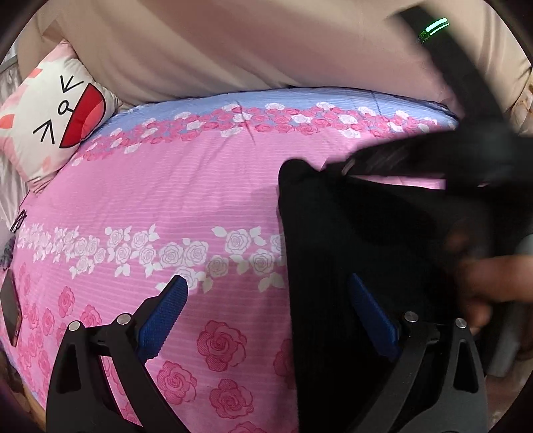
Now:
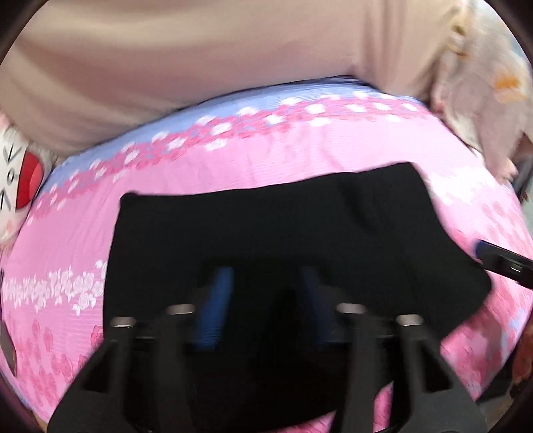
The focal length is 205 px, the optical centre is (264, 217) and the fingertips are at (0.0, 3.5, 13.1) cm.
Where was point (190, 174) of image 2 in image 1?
[337, 154]
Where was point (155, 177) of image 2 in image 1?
[290, 145]
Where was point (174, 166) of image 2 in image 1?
[311, 140]
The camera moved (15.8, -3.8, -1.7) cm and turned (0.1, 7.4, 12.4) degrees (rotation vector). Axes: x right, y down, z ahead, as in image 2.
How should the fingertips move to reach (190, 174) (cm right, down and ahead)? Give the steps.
Same point in image 1: (337, 154)
Lens distortion: too large to triangulate
Estimated depth ≈ 28.9 cm
Right of the camera ≈ -11.1 cm
Down from the camera ≈ -6.5 cm
Offset = (right, down, depth) − fingertips = (-11.1, -6.5, 28.9) − (0.0, 3.5, 13.1) = (-11.1, -10.0, 15.8) cm
Between the fingers? no
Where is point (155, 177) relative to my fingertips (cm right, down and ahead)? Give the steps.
Same point in image 1: (290, 145)
Lens distortion: too large to triangulate
Estimated depth ≈ 29.6 cm
Right of the camera ≈ -17.9 cm
Down from the camera ≈ -6.7 cm
Offset = (right, down, depth) − fingertips = (-17.9, -6.7, 29.6) − (0.0, 3.5, 13.1) = (-17.9, -10.2, 16.5) cm
Between the fingers? no
